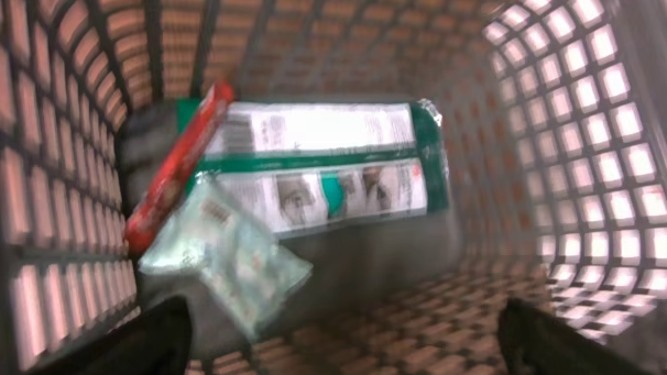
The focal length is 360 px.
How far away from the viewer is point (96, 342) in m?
0.070

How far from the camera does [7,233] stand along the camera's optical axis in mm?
127

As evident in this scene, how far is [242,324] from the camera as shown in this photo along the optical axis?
1.040ft

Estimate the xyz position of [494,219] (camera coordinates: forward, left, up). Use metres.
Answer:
(0.381, -0.174, -0.035)

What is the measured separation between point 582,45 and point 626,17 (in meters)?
0.032

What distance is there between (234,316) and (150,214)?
0.369 ft

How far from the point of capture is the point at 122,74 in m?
0.254

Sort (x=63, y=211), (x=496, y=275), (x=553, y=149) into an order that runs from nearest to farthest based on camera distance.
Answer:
(x=63, y=211), (x=553, y=149), (x=496, y=275)

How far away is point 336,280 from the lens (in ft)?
1.191

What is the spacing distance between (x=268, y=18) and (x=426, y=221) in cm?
28.2

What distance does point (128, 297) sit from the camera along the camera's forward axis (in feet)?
0.854

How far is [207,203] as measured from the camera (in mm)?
316

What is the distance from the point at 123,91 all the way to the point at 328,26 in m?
0.163

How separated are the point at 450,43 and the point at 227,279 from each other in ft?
0.984

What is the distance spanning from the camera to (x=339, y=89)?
1.250 ft

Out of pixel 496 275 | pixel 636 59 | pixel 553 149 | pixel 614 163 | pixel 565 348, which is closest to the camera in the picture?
pixel 565 348

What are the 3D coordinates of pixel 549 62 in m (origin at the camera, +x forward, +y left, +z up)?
(0.305, -0.189, 0.109)

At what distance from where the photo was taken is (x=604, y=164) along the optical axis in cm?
27.6

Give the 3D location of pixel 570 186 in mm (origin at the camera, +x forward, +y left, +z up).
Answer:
(303, -206, 1)

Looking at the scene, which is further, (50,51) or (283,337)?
(283,337)

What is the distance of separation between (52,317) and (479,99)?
0.386 m

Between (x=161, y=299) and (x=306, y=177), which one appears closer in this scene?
(x=161, y=299)

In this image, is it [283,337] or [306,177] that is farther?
[306,177]
